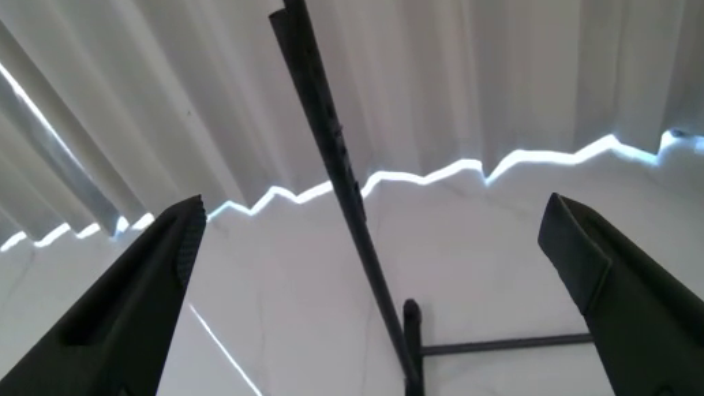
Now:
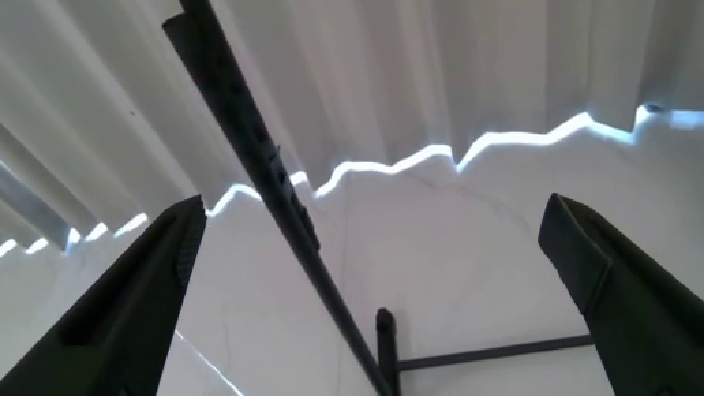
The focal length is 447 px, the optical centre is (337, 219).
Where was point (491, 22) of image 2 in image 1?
[526, 46]
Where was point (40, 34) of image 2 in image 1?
[120, 36]
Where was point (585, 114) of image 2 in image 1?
[612, 136]
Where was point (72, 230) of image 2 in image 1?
[121, 217]
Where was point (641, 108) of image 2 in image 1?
[667, 133]
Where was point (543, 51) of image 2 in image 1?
[573, 74]
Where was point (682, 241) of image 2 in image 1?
[700, 255]
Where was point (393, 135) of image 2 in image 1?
[427, 147]
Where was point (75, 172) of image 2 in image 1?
[132, 163]
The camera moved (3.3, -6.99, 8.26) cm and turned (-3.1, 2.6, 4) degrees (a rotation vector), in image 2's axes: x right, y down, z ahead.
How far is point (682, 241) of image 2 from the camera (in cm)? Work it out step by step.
Same point in image 1: (700, 255)
Lens distortion: small
Corrected for the turn = (700, 255) rotated by (3.1, -2.6, -4) degrees = (668, 206)
Parallax in y = 206 - 241 = -35 px
Pixels from centre = 206 - 219 = -13 px
Depth = (focal length * move down - pixels from centre * move ahead) / parallax = (447 * (-6.99) - (-13) * 8.26) / (-35) = (-3124.53 - (-107.38)) / (-35) = -3017.15 / (-35) = 86.2 cm
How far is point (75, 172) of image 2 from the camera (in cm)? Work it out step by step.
Same point in image 1: (132, 163)
Lens distortion: small
Corrected for the turn = (132, 163) rotated by (3.1, -2.6, -4) degrees = (101, 152)
Parallax in x = 101 - 75 = 26 px
Pixels from centre = 101 - 337 = -236 px
Depth = (focal length * move right - pixels from centre * move ahead) / parallax = (447 * 3.3 - (-236) * 8.26) / 26 = (1475.1 - (-1949.36)) / 26 = 3424.46 / 26 = 131.7 cm
